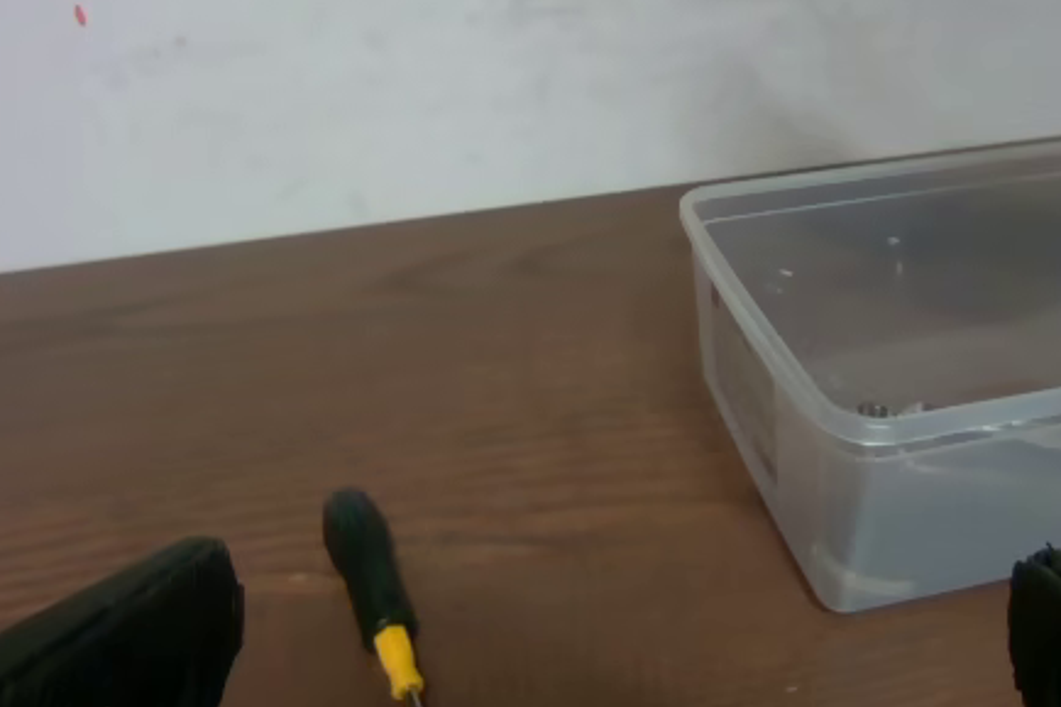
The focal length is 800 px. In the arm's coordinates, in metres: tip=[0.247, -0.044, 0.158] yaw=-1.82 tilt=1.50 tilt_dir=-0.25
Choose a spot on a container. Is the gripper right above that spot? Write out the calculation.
Container: at (1052, 341)
Going straight down, the gripper lands: below the image
Error right in the image: about 0.221 m
Error up in the image: about 0.290 m
Image right, in the arm's axes = (cos(yaw), sin(yaw)) = (cos(-1.82), sin(-1.82)) = (-0.247, -0.969)
Image up, in the arm's axes = (-sin(yaw), cos(yaw)) = (0.969, -0.247)
Move = error right * image right + error up * image up = 0.221 * (-0.247, -0.969) + 0.290 * (0.969, -0.247) = (0.226, -0.286) m
Goal = tip + move = (0.247, -0.044) + (0.226, -0.286) = (0.473, -0.330) m
Length of the move = sqrt(0.226^2 + (-0.286)^2) = 0.365 m
Lined up (within 0.02 m)? 0.365 >= 0.02, so no
